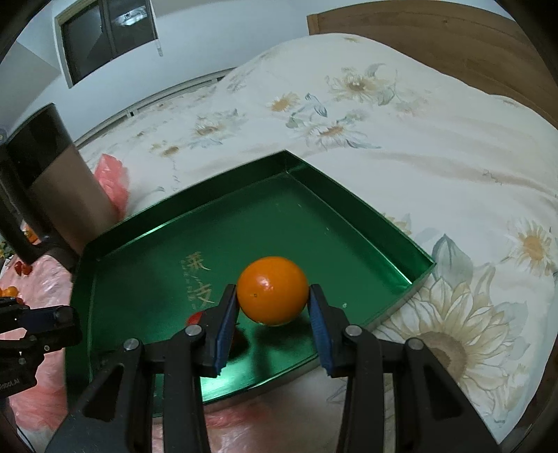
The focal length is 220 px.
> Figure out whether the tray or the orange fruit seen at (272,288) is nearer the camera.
orange fruit
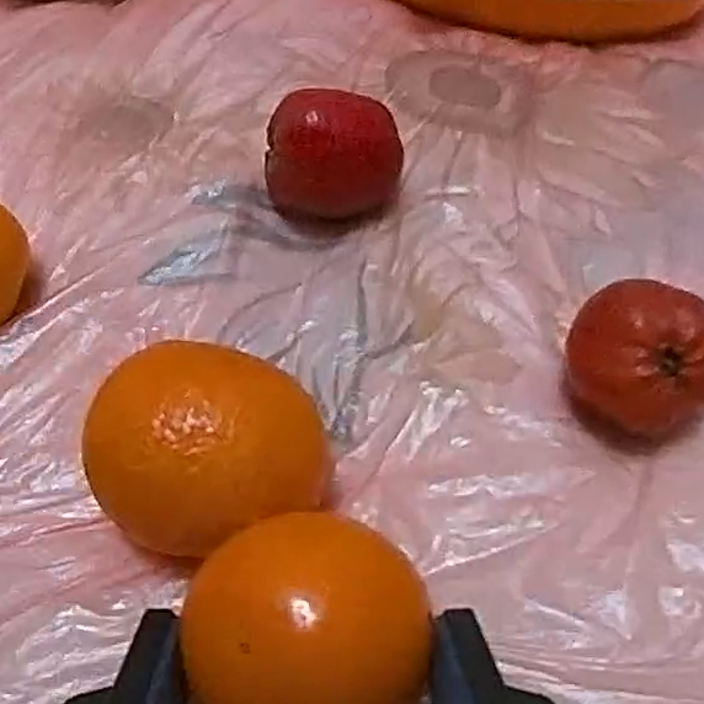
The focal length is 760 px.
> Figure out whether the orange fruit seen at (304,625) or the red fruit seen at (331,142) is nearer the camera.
orange fruit
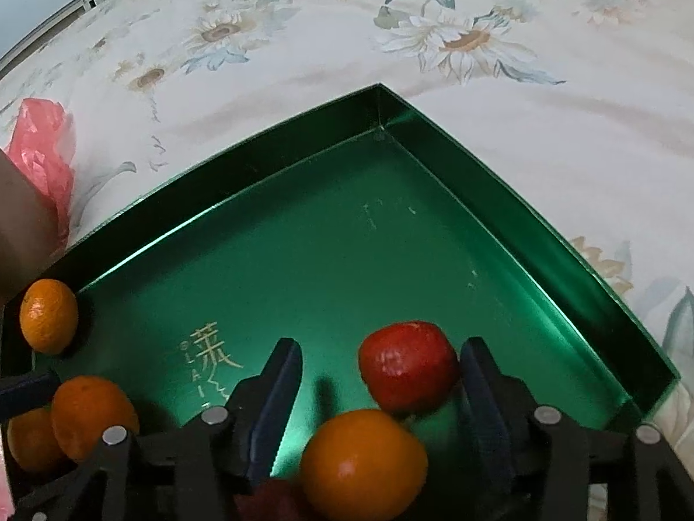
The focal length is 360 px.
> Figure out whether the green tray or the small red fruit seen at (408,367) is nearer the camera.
small red fruit
